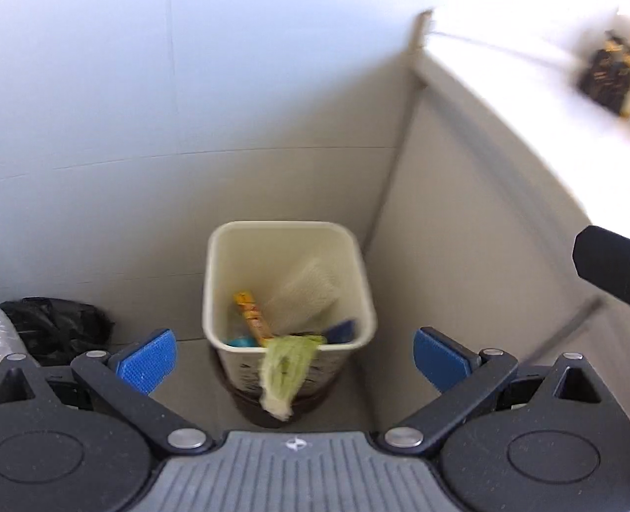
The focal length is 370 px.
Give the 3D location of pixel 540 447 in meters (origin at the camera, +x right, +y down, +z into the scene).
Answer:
(0.042, 0.036, 0.050)

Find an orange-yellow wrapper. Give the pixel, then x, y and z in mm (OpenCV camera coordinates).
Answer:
(252, 317), at (-108, 108, 618)

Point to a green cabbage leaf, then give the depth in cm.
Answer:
[286,372], 41.2 cm

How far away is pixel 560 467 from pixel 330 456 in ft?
0.14

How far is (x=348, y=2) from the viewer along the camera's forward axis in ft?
1.19

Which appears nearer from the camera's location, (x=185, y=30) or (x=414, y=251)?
(x=185, y=30)

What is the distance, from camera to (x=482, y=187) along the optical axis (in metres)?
0.38

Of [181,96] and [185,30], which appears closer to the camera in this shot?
[185,30]

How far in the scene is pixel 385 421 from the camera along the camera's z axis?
0.69 m

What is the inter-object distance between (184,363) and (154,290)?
205mm

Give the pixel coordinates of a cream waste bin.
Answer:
(219, 285)

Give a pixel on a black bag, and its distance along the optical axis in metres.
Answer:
(56,325), 0.654 metres

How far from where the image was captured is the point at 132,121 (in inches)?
16.31

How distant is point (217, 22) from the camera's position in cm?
34.8

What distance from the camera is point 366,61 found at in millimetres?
431

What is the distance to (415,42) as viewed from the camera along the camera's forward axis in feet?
1.37

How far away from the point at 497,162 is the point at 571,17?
40.5cm

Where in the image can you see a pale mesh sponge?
(305, 293)

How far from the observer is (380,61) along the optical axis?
0.44m

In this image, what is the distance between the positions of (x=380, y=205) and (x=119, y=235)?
1.547ft

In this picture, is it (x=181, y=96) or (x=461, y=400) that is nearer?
(x=461, y=400)

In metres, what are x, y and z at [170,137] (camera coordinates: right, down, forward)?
(-0.200, -0.163, 0.450)
